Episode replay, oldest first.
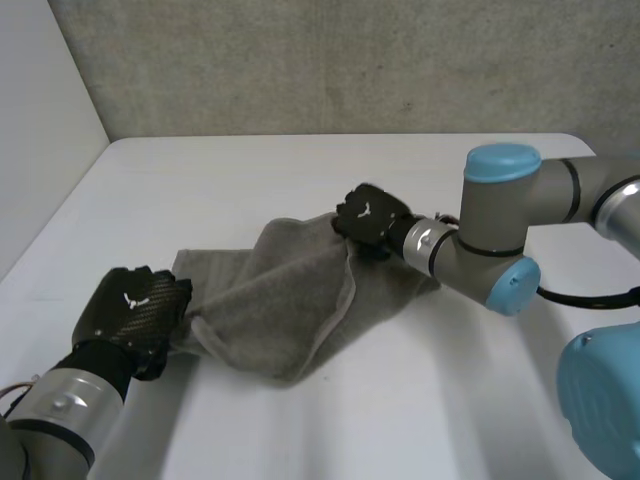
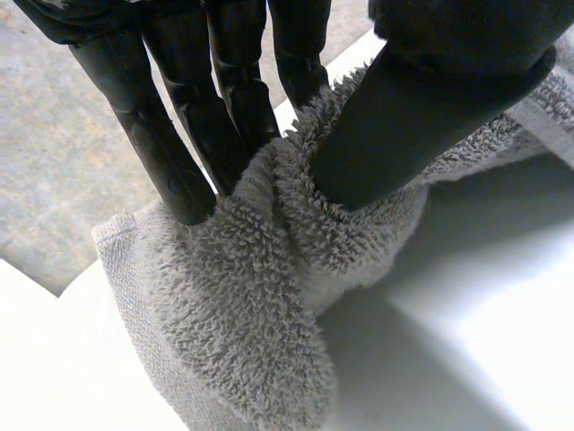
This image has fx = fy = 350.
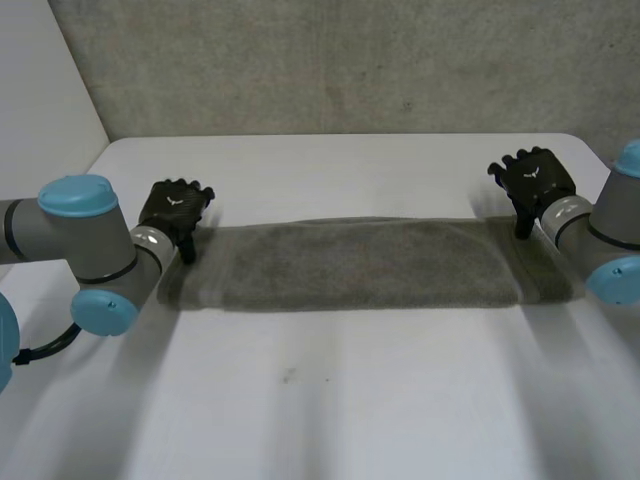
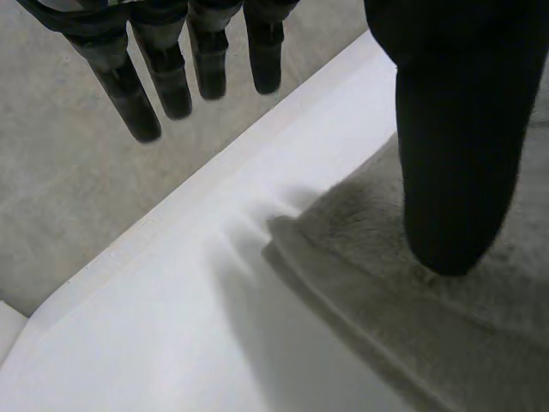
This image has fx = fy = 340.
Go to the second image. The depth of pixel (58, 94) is 635 mm.
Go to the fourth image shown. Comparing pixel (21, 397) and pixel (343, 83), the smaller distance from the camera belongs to pixel (21, 397).
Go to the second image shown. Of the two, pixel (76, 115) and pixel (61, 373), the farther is pixel (76, 115).
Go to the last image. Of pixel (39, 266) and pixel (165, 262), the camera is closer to pixel (165, 262).
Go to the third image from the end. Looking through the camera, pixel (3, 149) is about 626 mm away.
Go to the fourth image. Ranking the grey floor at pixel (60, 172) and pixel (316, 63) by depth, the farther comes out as pixel (316, 63).
